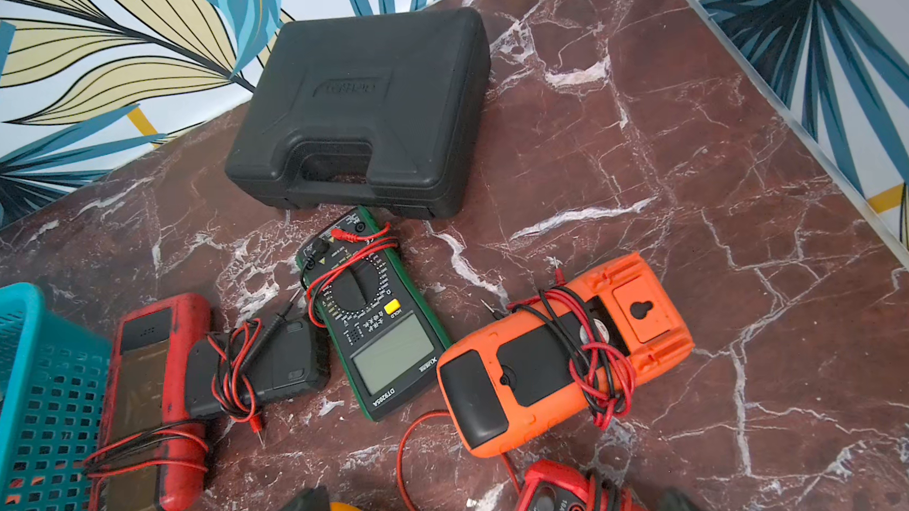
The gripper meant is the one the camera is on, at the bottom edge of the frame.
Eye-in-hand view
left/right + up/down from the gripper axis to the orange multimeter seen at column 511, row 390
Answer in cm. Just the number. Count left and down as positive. -1.5, +7.3
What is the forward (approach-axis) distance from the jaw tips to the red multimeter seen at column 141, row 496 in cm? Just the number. 13.2
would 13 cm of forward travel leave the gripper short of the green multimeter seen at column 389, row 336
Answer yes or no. Yes
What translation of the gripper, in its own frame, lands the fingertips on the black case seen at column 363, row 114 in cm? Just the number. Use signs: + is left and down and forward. +11.4, -8.1, +30.2
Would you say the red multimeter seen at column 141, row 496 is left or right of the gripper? left
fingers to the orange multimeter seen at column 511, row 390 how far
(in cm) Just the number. 15.1
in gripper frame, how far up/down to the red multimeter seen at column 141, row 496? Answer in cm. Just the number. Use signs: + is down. +17.7
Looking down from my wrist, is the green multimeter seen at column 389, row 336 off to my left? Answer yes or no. Yes
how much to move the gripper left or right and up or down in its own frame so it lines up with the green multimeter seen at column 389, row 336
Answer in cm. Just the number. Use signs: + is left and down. +8.3, +7.3
